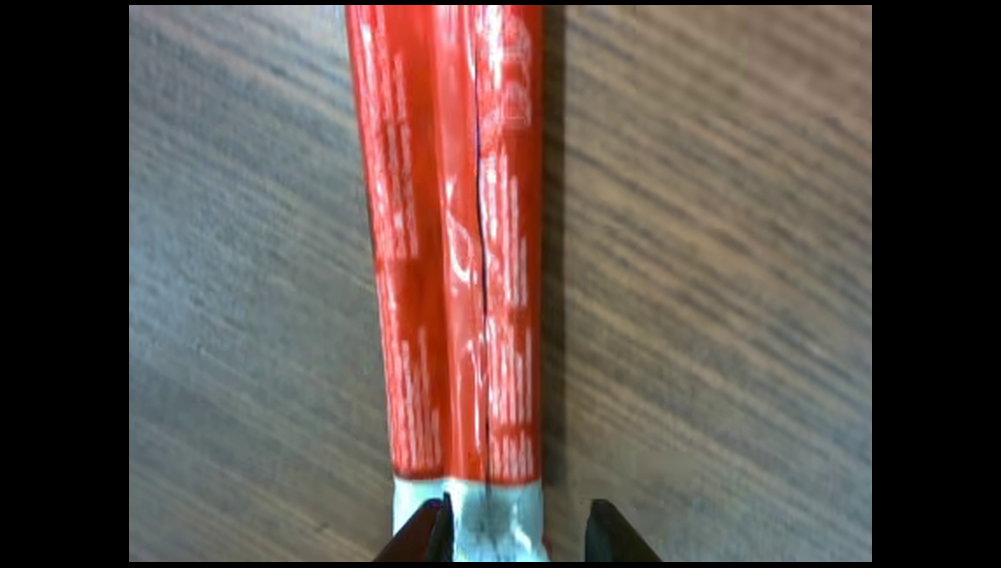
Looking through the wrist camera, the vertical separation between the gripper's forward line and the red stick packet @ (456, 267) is 4.0 cm up.
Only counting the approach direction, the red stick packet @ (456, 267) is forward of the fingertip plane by 1.6 cm.
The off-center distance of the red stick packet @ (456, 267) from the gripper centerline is 1.0 cm to the left.
